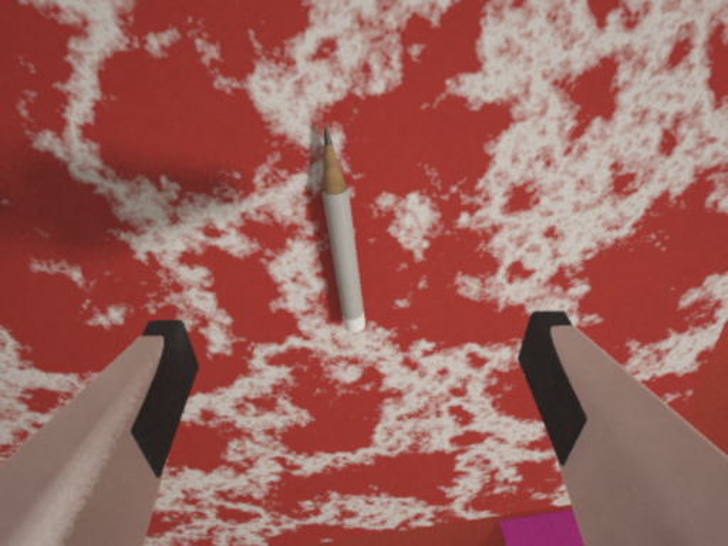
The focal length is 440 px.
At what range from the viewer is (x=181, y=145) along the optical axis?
0.162 meters

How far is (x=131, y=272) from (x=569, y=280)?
20.5 cm

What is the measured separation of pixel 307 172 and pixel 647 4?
128 mm

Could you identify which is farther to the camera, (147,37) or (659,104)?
(659,104)

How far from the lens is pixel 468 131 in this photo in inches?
6.56

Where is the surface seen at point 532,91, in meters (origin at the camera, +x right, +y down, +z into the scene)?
(0.061, -0.066, 0.159)

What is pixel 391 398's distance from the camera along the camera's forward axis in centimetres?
26.3

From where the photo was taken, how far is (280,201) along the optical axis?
17.9 centimetres

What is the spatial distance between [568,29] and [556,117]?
0.097 ft

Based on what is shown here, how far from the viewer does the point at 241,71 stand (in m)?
0.148

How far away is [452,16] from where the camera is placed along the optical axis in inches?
5.62

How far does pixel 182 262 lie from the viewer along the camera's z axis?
0.634 feet

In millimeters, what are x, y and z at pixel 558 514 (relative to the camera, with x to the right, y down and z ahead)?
(919, 1141, 2081)

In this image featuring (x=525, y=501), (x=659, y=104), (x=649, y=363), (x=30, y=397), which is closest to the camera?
(x=659, y=104)

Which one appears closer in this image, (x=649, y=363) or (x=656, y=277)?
(x=656, y=277)

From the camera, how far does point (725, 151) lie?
179 millimetres

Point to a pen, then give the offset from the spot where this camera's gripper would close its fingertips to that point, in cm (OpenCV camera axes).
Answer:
(341,239), offset (-0.8, -2.9, 7.6)

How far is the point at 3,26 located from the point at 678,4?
0.709ft
